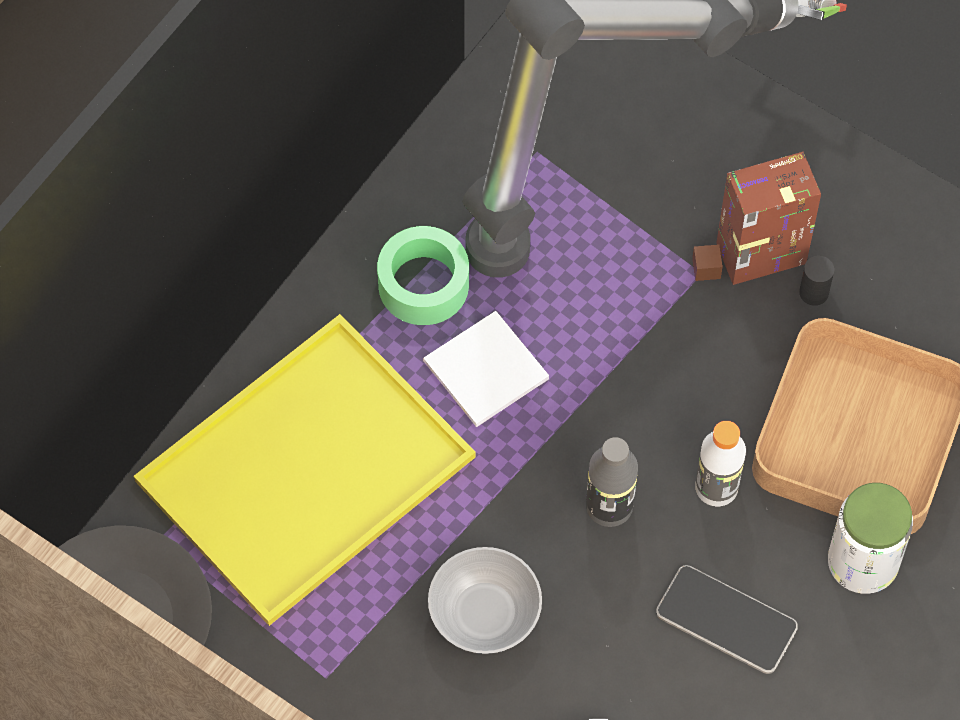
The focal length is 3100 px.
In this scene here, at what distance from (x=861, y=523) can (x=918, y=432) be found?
245 mm

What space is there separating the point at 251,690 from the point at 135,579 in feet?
2.323

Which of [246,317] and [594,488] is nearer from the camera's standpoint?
[594,488]

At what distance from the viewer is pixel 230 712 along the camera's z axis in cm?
296.9

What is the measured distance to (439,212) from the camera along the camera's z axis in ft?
12.464

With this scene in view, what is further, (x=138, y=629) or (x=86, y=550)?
(x=86, y=550)

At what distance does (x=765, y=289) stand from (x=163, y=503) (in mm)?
772

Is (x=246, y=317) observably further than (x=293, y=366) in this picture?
Yes

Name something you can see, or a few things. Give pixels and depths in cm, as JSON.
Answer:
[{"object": "bottle", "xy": [720, 465], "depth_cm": 353.1}, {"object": "cube", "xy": [707, 262], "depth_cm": 373.6}]

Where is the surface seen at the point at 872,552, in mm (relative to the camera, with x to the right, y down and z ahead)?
(440, 216, 3469)

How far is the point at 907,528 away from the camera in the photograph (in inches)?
136.29

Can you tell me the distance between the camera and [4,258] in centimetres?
337.8

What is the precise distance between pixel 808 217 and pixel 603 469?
1.352 feet

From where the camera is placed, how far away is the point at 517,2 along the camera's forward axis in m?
3.352

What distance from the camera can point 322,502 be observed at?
3625mm

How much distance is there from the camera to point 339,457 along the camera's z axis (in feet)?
11.976

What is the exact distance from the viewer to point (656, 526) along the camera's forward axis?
11.868ft

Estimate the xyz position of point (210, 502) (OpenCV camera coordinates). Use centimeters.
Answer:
(-31.5, 16.7, 362.4)
